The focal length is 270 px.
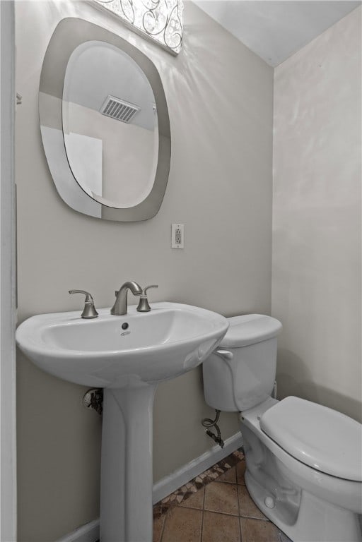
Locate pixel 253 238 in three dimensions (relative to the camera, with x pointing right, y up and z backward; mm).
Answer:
(412, 183, -1531)

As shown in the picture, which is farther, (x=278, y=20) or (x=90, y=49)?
(x=278, y=20)

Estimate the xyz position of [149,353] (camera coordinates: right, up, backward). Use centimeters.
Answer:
(-7, -18, -58)

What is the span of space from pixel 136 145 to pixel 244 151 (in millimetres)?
675

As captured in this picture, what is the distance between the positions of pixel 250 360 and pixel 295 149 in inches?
46.7

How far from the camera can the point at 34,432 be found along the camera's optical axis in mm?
858

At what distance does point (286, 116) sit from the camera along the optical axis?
1558 millimetres

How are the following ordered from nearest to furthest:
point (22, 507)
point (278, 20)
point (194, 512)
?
1. point (22, 507)
2. point (194, 512)
3. point (278, 20)

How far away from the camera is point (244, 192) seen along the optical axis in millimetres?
1477

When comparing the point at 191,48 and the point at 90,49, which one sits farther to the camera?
the point at 191,48

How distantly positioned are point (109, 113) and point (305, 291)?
4.17 ft

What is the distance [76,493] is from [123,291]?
2.37ft

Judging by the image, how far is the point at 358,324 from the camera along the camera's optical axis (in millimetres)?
1268

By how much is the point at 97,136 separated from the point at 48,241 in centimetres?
42

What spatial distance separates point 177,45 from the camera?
1155 millimetres

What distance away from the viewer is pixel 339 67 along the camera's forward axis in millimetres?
1329

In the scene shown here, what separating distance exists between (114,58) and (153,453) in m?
1.57

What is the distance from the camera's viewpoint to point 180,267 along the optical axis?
1207 mm

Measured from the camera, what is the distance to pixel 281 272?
159 cm

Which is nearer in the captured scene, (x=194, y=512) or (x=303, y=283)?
(x=194, y=512)

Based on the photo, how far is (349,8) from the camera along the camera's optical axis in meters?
1.27

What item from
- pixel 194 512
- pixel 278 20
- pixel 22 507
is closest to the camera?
pixel 22 507

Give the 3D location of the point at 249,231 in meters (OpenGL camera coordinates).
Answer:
(0.38, 0.22, -1.51)
